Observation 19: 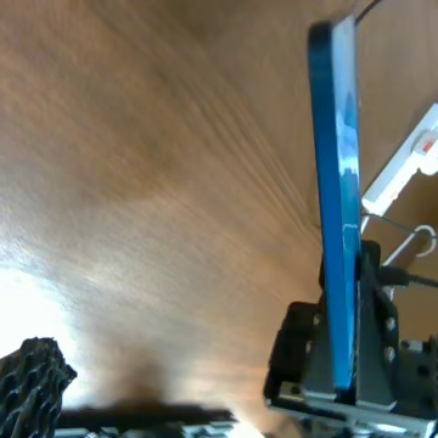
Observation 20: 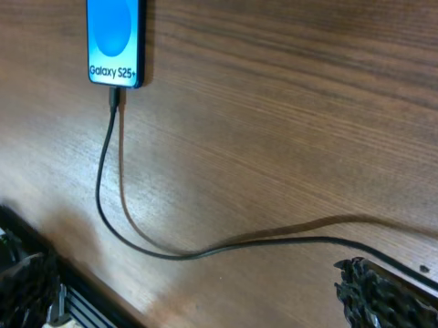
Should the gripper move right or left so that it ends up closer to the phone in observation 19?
Right
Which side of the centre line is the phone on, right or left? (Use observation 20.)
Left
